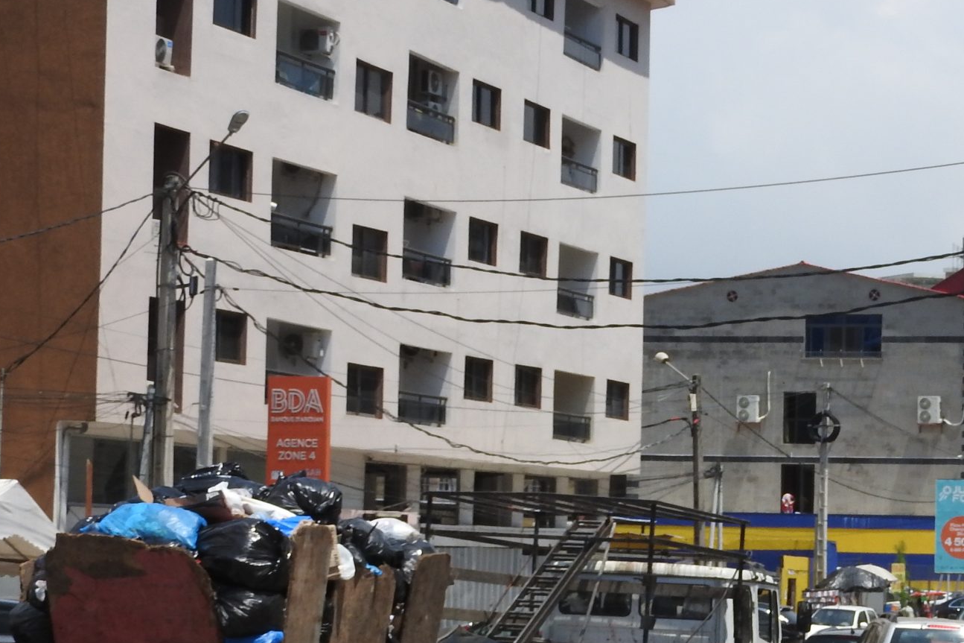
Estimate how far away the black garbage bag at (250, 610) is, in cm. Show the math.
Edges: (216, 610), (285, 610)
Real size: about 34.4 cm
Apparent size = 285 - 216 = 69 px
Focal length: about 2110 px
Distance = focal length * real size / apparent size = 2110 * 34.4 / 69 = 1051.9 cm
